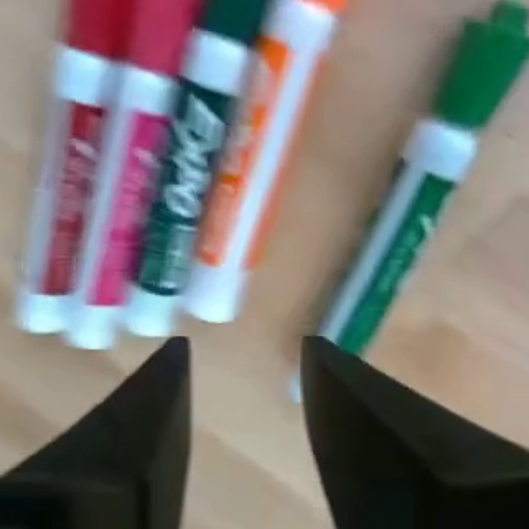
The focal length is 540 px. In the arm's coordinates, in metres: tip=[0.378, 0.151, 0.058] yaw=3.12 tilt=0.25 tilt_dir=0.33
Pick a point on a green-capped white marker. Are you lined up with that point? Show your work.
Green-capped white marker: at (498, 45)
Spot straight below the gripper: (288, 243)
Offset right in the image ≈ 0.048 m
Offset up in the image ≈ 0.058 m
Image right, in the arm's axes = (cos(yaw), sin(yaw)) = (cos(3.12), sin(3.12)) = (-1.000, 0.022)
Image up, in the arm's axes = (-sin(yaw), cos(yaw)) = (-0.022, -1.000)
Move = offset right × image right + offset up × image up = 0.048 × (-1.000, 0.022) + 0.058 × (-0.022, -1.000) = (-0.049, -0.057) m
Goal = tip + move = (0.378, 0.151) + (-0.049, -0.057) = (0.329, 0.094) m
Length of the move = √((-0.049)² + (-0.057)²) = 0.075 m
Lined up (within 0.02 m)? 0.075 ≥ 0.02, so no
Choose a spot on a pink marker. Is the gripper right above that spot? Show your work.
Pink marker: at (139, 111)
Spot straight below the gripper: (288, 243)
Offset right in the image ≈ -0.041 m
Offset up in the image ≈ 0.040 m
Image right, in the arm's axes = (cos(yaw), sin(yaw)) = (cos(3.12), sin(3.12)) = (-1.000, 0.022)
Image up, in the arm's axes = (-sin(yaw), cos(yaw)) = (-0.022, -1.000)
Move = offset right × image right + offset up × image up = -0.041 × (-1.000, 0.022) + 0.040 × (-0.022, -1.000) = (0.040, -0.041) m
Goal = tip + move = (0.378, 0.151) + (0.040, -0.041) = (0.418, 0.110) m
Length of the move = √(0.040² + (-0.041)²) = 0.057 m
Lined up (within 0.02 m)? 0.057 ≥ 0.02, so no
